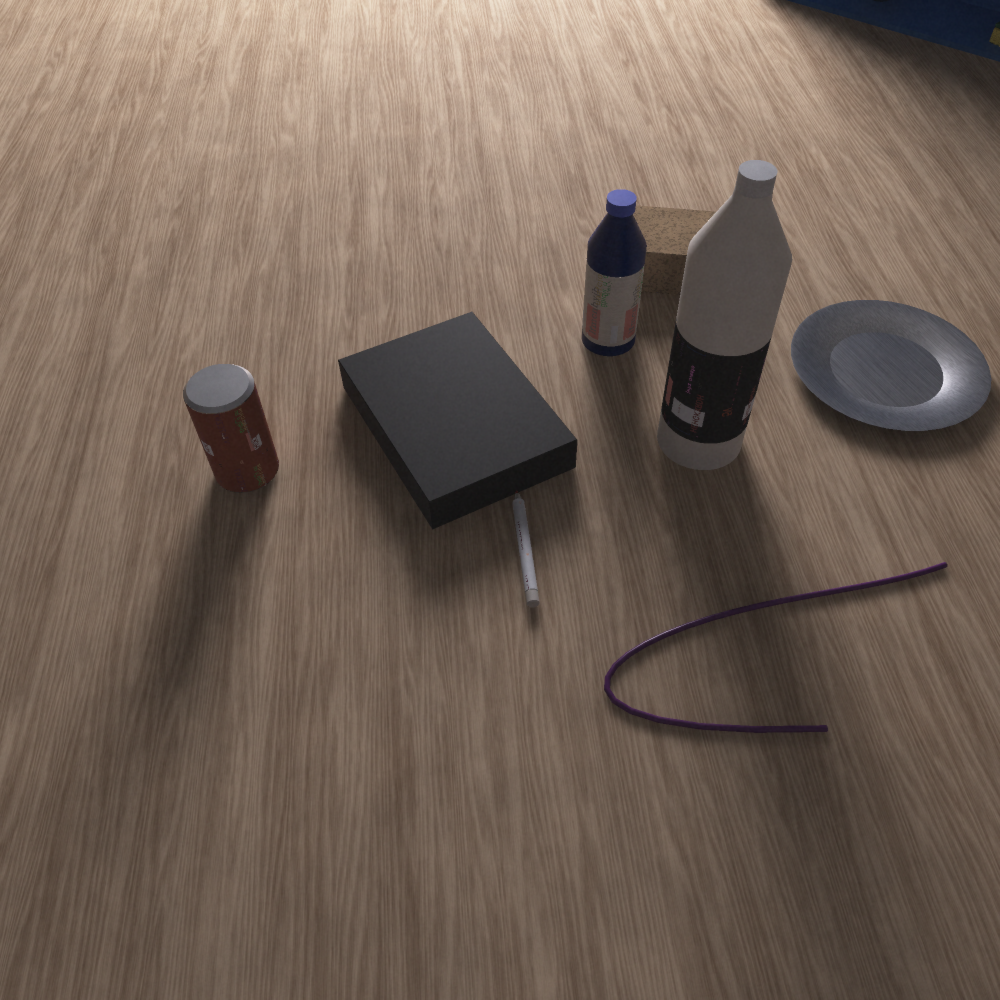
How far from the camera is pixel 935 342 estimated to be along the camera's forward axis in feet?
3.42

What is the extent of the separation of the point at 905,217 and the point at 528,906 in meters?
1.00

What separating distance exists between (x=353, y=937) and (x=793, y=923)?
0.32 meters

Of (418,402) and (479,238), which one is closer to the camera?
(418,402)

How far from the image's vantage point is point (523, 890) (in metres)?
0.68

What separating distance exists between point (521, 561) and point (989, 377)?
562 millimetres

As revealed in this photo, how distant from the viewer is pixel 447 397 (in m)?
0.95

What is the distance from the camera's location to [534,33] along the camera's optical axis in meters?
1.57

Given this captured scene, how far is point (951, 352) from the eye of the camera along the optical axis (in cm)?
102.8

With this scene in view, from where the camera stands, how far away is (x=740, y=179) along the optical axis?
72.6 centimetres

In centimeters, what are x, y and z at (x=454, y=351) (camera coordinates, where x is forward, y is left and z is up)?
(99.5, 4.9, 16.1)

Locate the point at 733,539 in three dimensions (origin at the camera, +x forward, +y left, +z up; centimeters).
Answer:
(88.3, -22.5, -3.8)

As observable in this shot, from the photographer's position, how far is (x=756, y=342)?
81.3 cm

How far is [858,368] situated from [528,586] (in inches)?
18.68

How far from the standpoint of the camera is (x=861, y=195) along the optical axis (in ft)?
4.08

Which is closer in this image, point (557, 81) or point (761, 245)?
point (761, 245)

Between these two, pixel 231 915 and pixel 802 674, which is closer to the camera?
pixel 231 915
